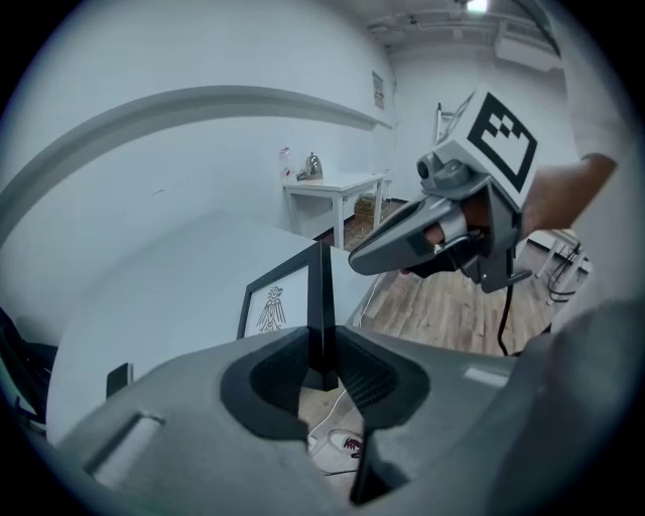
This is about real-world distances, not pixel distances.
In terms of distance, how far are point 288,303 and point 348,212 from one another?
2175 mm

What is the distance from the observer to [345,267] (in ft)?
1.01

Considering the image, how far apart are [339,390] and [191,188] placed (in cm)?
139.8

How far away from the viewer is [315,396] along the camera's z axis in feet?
2.11

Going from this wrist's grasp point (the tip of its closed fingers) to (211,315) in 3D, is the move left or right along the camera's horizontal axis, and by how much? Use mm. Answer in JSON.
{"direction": "left", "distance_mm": 203}

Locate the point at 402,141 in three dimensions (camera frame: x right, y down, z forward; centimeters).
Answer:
(154.6, -220.8, 230.3)

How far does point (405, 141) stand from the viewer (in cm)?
227.3

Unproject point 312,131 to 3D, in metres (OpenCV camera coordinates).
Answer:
(-0.084, -1.143, 1.158)

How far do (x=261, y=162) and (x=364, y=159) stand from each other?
5.326 ft

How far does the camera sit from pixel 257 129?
0.82m

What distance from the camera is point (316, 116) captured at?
1.12 meters

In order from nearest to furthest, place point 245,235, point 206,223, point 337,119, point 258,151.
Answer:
point 245,235 < point 206,223 < point 258,151 < point 337,119

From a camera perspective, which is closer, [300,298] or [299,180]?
[300,298]

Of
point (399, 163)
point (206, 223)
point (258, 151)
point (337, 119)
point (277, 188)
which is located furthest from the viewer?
point (399, 163)

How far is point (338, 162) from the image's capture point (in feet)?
5.12

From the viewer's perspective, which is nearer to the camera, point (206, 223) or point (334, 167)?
point (206, 223)

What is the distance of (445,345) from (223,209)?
171.0cm

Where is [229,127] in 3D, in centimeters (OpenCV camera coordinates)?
(-57.7, -80.2, 68.4)

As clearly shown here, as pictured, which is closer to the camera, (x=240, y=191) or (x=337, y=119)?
(x=240, y=191)

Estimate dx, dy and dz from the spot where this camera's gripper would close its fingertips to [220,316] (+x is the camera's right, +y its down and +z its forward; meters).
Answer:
(-0.183, 0.051, 0.112)

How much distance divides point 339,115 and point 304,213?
1.19 meters

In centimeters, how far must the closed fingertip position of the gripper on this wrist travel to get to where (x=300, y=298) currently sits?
3.6

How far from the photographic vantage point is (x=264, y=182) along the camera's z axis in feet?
3.35

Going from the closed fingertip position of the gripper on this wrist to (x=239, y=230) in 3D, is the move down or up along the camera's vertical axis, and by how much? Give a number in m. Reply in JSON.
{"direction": "up", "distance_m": 0.146}

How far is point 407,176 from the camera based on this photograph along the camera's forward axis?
2587 millimetres

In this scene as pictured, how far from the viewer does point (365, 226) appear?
2.10 meters

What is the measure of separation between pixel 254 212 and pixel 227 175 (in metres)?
0.32
